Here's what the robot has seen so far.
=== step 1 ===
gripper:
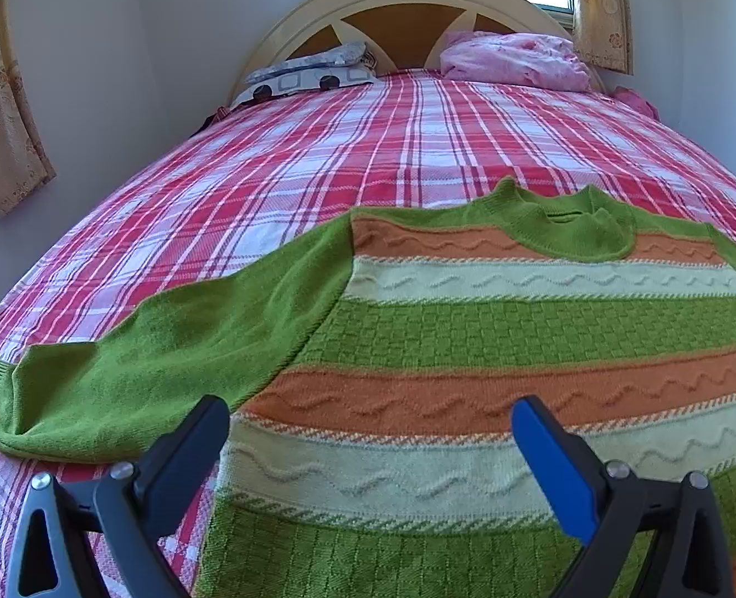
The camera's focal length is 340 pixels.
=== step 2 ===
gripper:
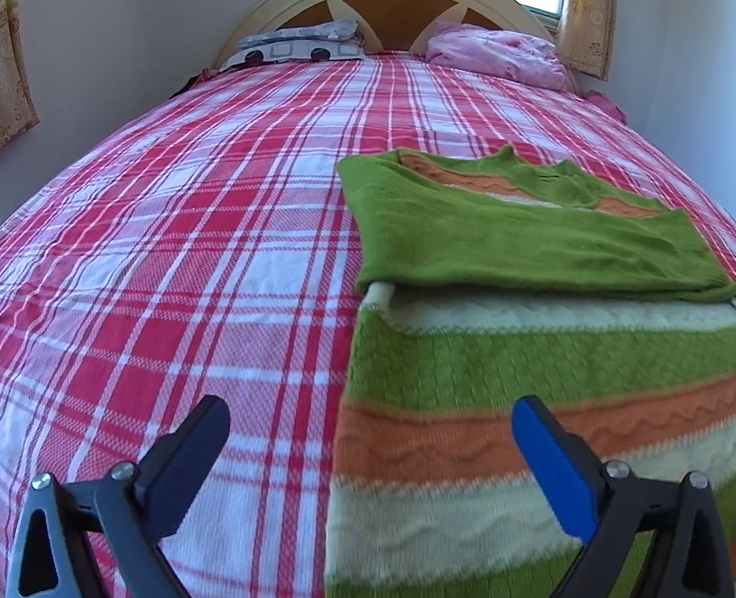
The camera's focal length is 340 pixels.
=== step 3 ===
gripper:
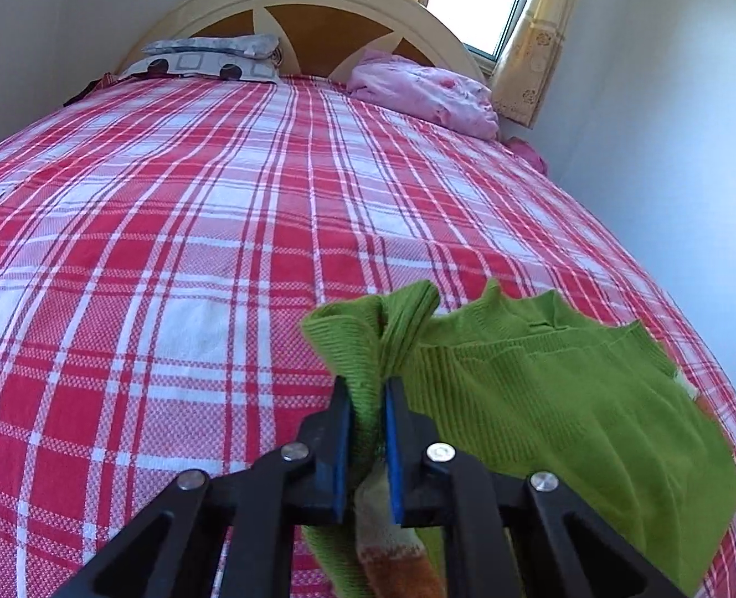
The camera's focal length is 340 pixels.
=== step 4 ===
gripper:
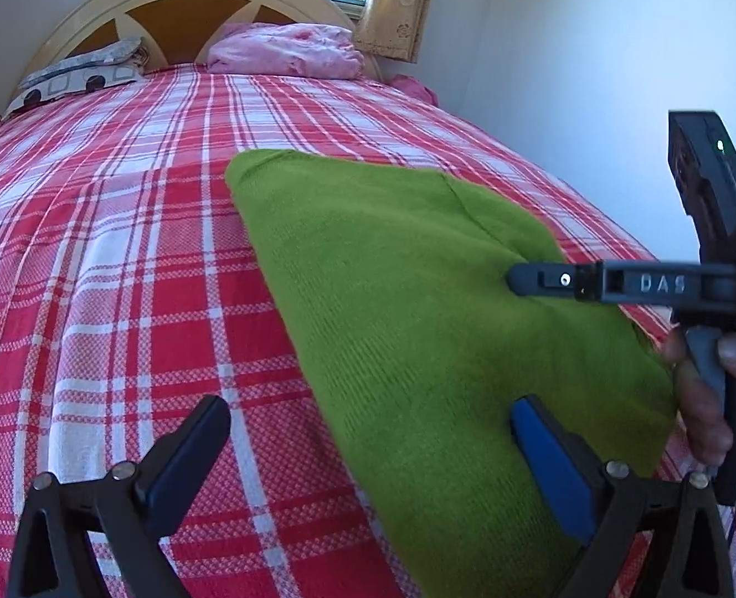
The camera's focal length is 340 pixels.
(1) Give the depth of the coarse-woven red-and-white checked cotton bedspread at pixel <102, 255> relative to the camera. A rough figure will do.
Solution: 18 centimetres.
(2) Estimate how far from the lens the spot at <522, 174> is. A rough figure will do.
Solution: 49 centimetres.
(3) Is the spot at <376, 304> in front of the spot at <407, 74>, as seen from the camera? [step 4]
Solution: Yes.
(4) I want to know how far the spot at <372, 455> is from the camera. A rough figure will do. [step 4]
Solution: 10 centimetres.
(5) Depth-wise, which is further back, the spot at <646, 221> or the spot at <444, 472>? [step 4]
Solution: The spot at <646, 221>.
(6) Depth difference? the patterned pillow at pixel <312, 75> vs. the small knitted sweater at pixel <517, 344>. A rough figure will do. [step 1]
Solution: 94 centimetres.
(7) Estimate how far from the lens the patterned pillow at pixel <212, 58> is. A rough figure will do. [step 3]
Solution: 86 centimetres.
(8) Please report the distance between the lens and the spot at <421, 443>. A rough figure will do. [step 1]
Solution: 13 centimetres.
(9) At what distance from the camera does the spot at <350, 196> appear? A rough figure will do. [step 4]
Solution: 19 centimetres.
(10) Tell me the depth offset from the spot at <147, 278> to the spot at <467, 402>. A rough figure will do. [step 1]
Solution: -13 centimetres.
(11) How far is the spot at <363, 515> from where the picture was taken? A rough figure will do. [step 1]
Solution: 11 centimetres.
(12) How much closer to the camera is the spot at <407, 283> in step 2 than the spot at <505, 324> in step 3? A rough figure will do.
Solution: 6 centimetres.
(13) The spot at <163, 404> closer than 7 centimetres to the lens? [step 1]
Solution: No.
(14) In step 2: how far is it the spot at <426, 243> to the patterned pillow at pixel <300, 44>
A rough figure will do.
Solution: 135 centimetres.
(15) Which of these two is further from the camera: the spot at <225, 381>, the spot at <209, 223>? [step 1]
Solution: The spot at <209, 223>.
